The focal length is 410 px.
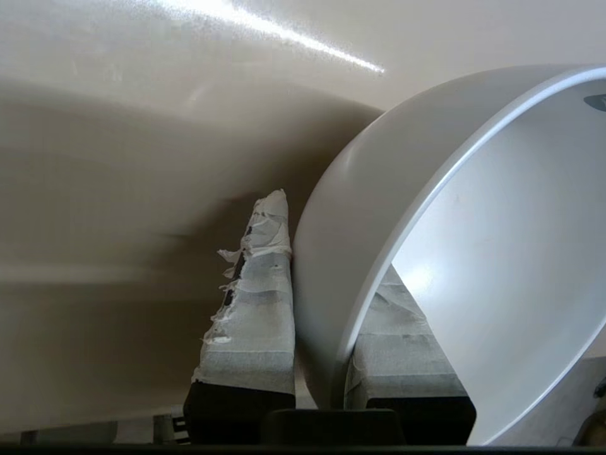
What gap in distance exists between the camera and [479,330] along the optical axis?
15.6 centimetres

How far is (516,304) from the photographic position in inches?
6.22

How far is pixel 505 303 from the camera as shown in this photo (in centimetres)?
15.7

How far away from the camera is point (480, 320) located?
0.514 feet

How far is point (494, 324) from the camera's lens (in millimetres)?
155
